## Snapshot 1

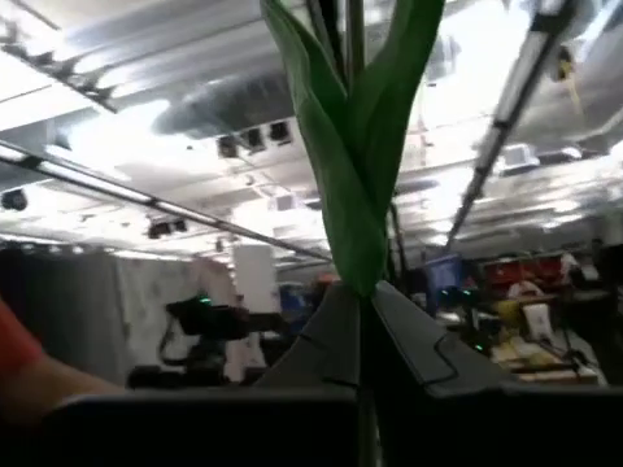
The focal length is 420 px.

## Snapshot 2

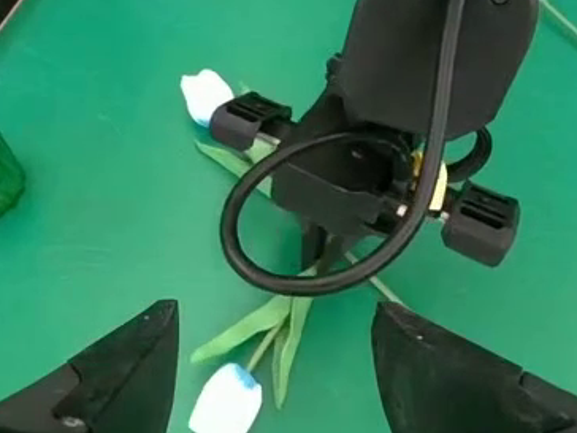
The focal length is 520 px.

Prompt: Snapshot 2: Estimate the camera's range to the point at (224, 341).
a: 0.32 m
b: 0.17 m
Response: a: 0.32 m

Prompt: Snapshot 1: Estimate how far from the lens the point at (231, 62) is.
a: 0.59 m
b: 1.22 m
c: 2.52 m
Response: c: 2.52 m

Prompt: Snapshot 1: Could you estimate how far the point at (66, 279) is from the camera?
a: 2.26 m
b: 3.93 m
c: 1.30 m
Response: a: 2.26 m

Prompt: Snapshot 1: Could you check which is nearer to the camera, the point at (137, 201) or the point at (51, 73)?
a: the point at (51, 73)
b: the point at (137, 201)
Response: a: the point at (51, 73)

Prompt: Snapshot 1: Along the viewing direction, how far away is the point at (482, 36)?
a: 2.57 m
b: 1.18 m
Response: a: 2.57 m

